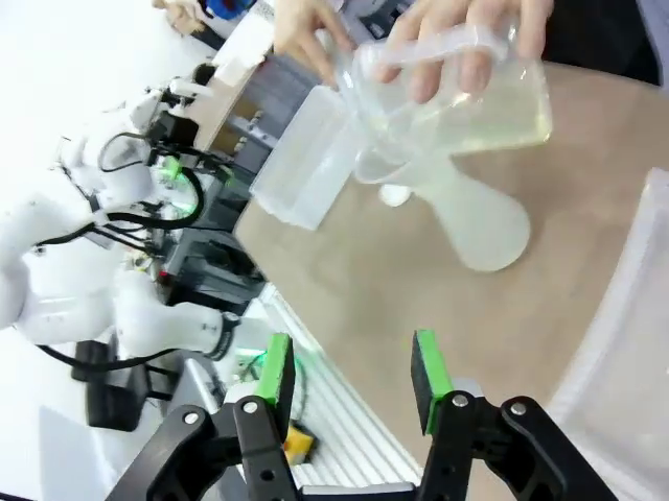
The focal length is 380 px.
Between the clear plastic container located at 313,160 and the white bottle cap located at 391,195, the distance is 293 mm.
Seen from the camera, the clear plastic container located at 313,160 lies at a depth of 837 mm.
